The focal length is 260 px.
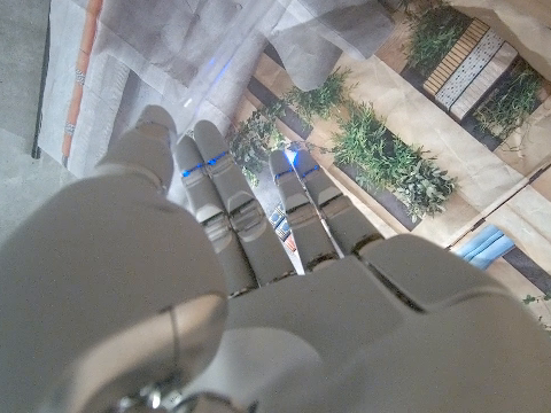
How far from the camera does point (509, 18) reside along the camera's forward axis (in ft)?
1.369

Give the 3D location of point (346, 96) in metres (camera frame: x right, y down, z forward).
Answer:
(0.137, -0.194, 0.500)

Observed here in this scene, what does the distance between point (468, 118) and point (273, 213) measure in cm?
41.3

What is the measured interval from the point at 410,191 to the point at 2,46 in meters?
1.037

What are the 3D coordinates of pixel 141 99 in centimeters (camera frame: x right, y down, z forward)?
(-34.1, -25.2, 66.3)

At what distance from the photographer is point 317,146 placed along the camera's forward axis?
545 millimetres

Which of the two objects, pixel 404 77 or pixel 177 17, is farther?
pixel 177 17

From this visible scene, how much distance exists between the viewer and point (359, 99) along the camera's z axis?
19.37 inches

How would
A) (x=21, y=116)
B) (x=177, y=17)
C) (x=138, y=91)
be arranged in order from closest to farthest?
(x=177, y=17)
(x=138, y=91)
(x=21, y=116)

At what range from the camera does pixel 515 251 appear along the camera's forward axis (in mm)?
475

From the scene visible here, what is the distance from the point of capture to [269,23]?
21.69 inches

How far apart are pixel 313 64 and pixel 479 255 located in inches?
18.51

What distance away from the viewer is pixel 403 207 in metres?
0.523

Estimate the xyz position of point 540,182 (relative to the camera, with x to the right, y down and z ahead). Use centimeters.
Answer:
(44.8, -3.6, 43.4)

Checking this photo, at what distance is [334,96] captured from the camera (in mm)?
505

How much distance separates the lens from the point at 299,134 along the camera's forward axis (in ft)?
1.794

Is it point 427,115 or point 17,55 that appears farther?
point 17,55

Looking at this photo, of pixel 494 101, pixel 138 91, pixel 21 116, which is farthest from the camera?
pixel 21 116

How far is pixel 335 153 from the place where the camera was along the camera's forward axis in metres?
0.539

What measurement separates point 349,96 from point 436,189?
236 mm

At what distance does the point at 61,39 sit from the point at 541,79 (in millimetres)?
1071

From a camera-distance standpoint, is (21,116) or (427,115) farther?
(21,116)

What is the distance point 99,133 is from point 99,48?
0.203m
